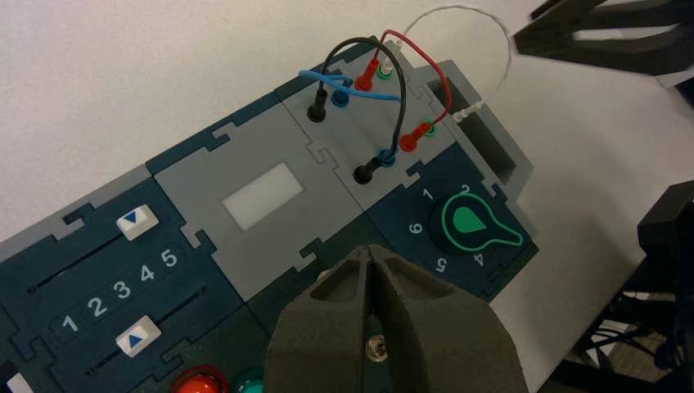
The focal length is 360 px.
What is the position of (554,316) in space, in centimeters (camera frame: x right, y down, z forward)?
(21.5, 12.1, 36.3)

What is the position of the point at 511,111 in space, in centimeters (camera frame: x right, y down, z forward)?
(19.2, -10.2, 41.0)

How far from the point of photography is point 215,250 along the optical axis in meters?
0.223

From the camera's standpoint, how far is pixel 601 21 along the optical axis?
0.657 feet

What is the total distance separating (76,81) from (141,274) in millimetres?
211

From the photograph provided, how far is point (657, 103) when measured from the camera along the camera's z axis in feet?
1.543

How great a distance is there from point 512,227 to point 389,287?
21.4 cm

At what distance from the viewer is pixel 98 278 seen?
0.204m

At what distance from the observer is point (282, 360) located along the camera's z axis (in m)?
0.070

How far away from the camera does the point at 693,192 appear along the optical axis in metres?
0.322

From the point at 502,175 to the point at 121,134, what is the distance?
325 mm

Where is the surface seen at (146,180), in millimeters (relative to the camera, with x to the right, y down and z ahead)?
(-126, -12, 223)

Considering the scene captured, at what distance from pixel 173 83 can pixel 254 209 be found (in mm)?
177

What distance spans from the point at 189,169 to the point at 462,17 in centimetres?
37.0

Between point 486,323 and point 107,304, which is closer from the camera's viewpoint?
point 486,323

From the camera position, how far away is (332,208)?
0.813 feet

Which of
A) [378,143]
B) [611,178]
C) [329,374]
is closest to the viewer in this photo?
[329,374]

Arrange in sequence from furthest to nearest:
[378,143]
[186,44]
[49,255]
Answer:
[186,44], [378,143], [49,255]

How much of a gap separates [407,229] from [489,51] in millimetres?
289

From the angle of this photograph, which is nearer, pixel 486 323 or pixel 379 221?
pixel 486 323

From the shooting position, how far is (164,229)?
21.9 centimetres

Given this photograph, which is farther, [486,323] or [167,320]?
[167,320]

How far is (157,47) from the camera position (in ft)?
1.085
